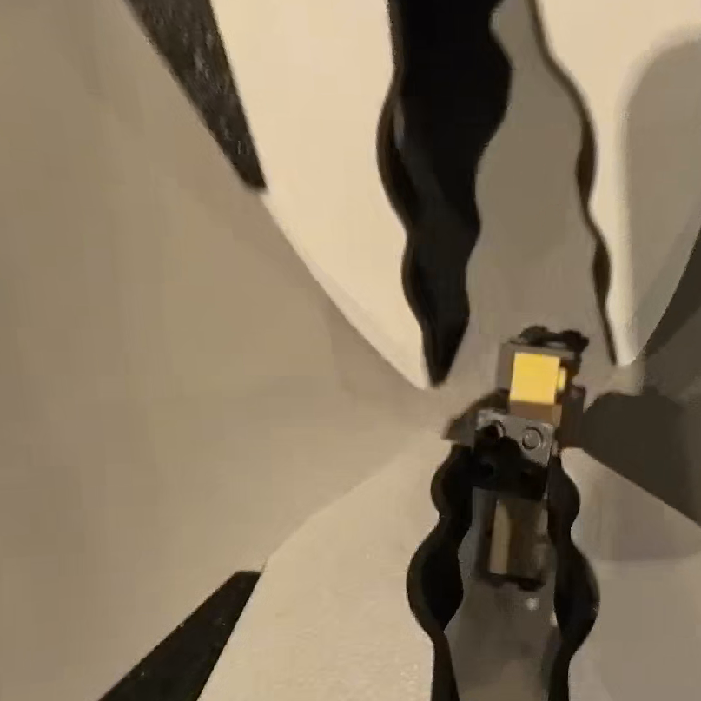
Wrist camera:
- Depth estimate for pixel (89, 62), please. (in cm) Tell me briefly.
- That's 21.2 cm.
- Say the depth of pixel (277, 541). (in cm) Tell me briefly.
- Roughly 18.0 cm.
- Find the real distance, not the image one, between pixel (75, 248) and pixel (526, 523). (in cm) Tell me briefly.
- It comes to 13.6 cm.
- Guess how far pixel (290, 195) is from the lens. (in cm) Tell me briefly.
- Looks like 14.1 cm.
- Is pixel (75, 248) less than 30 cm away from where the picture was taken?
- Yes
- Is pixel (526, 523) farther from the camera than pixel (151, 161), or is it the other way around? Tell me briefly.
- Looks like pixel (151, 161).
- Tell me the distance from the viewpoint to pixel (77, 275). (in cm) Tell me briefly.
- It's about 20.6 cm away.
